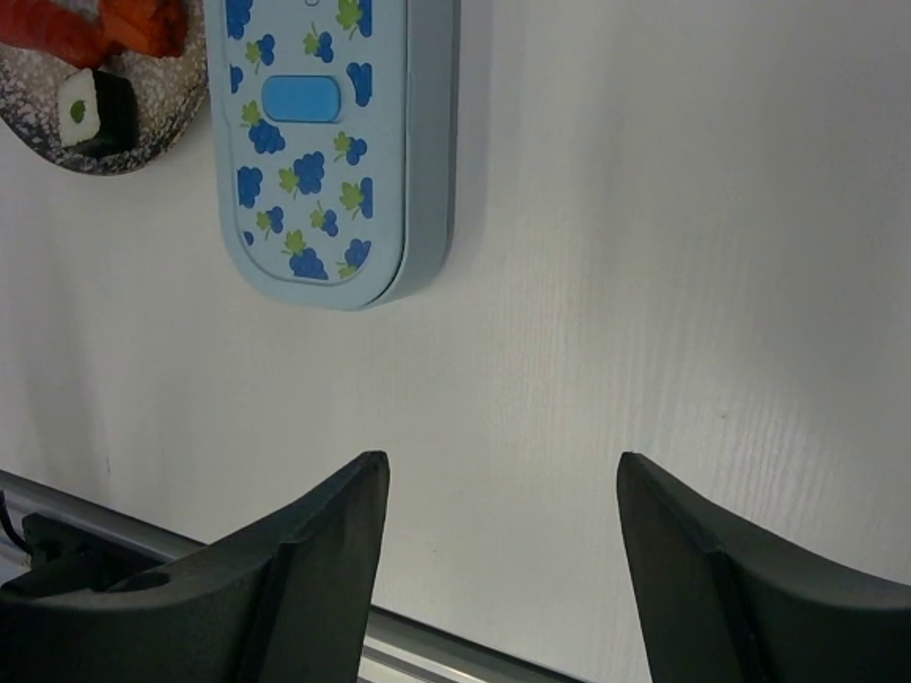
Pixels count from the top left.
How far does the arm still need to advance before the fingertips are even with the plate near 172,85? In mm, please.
281 mm along the approach axis.

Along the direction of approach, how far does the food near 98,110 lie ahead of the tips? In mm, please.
I'd say 265 mm.

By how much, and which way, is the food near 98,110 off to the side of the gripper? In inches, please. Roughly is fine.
I'd say 9 in to the left.

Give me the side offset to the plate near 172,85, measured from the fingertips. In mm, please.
That's 193 mm to the left.

